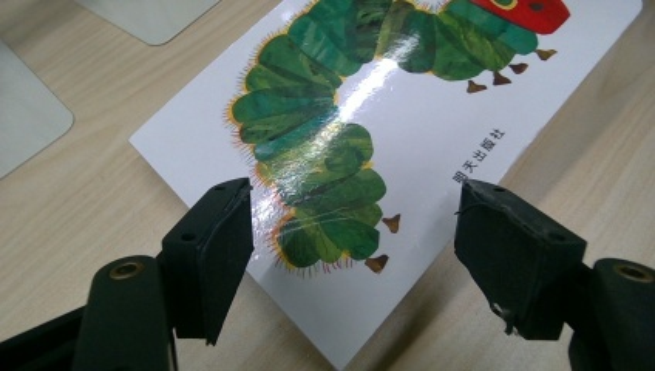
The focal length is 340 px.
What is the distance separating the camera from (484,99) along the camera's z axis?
12.8 centimetres

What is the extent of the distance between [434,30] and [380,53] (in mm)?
25

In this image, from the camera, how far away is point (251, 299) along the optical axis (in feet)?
0.419

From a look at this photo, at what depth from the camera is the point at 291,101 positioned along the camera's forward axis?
0.141m

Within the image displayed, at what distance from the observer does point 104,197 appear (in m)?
0.155

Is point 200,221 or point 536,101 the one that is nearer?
point 200,221

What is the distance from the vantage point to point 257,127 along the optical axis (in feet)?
0.455

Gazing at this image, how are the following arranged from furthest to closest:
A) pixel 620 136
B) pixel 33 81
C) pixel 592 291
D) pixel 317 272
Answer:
pixel 33 81
pixel 620 136
pixel 317 272
pixel 592 291

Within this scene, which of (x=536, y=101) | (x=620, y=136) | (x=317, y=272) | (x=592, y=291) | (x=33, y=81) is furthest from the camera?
(x=33, y=81)

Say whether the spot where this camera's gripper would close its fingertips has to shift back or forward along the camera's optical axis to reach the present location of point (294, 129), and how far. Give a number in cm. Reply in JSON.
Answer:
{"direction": "forward", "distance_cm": 2.2}

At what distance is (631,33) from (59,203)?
0.972 feet

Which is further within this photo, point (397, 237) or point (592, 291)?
point (397, 237)

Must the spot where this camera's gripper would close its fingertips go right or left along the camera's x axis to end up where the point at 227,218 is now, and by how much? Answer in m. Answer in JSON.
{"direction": "left", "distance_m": 0.033}

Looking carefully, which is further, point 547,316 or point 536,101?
point 536,101

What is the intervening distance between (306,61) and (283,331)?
111 mm

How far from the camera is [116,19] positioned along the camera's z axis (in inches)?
8.53

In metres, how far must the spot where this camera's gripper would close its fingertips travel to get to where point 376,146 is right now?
0.022

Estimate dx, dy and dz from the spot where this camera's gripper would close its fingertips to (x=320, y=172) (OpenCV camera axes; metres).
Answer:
(-0.012, -0.012, 0.002)

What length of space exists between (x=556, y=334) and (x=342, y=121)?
0.313 feet

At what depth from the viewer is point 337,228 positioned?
102 millimetres

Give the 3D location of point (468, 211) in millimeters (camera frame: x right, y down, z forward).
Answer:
(38, 7, 91)

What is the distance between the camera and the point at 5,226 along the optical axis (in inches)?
5.99

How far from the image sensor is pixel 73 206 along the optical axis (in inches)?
6.06

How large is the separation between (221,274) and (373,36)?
0.119 m

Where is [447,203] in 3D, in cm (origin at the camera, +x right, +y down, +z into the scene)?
(3.6, 0.5, 10.1)

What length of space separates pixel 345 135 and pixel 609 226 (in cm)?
10.8

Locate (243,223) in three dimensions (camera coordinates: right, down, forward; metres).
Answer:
(-0.022, 0.010, 0.088)
